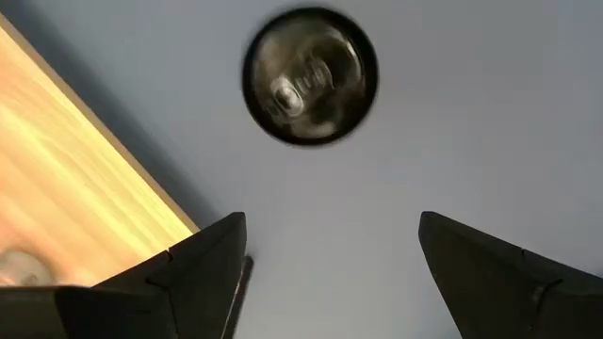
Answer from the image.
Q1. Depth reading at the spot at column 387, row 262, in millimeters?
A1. Looks like 311 millimetres.

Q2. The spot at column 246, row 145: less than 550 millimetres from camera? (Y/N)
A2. Y

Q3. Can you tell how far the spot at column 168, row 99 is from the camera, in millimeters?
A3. Roughly 269 millimetres.

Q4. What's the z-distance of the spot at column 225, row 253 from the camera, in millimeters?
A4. Roughly 85 millimetres.

